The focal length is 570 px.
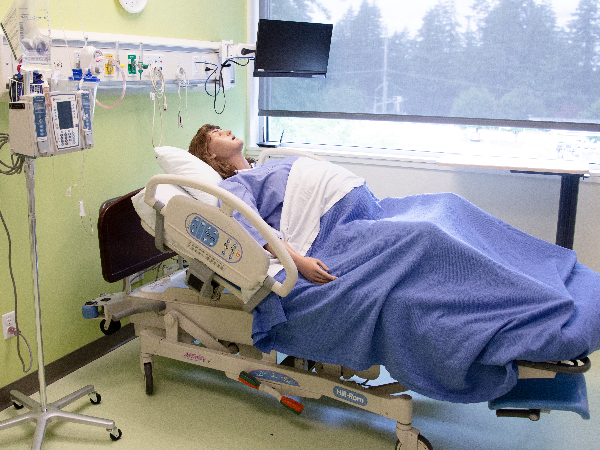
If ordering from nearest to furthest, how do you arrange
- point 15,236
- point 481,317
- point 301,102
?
point 481,317
point 15,236
point 301,102

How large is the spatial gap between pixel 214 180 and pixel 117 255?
0.55 meters

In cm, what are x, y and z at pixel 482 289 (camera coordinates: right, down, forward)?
(57, 20, 186)

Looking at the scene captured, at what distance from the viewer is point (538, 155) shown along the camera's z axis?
11.2 feet

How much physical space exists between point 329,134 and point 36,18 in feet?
7.43

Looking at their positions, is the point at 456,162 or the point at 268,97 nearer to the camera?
the point at 456,162

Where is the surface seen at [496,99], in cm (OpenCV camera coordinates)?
(113, -72, 339)

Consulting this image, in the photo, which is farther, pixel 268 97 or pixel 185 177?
pixel 268 97

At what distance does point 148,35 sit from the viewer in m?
2.86

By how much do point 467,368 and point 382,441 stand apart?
587 mm

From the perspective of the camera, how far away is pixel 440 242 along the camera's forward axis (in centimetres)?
193

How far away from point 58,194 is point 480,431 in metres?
2.01

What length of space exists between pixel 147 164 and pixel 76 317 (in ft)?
2.85

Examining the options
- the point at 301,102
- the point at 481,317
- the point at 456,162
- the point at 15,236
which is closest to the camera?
the point at 481,317

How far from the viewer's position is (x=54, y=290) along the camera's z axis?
2501 millimetres

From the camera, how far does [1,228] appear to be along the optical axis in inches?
86.4

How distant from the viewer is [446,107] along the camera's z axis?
3502 millimetres

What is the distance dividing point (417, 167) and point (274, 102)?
111cm

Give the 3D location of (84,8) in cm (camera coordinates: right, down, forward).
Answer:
(-96, -96, 245)

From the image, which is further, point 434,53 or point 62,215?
point 434,53

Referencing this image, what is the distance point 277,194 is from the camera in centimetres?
243

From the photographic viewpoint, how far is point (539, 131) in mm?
3369

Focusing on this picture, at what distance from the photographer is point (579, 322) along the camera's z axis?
176 centimetres
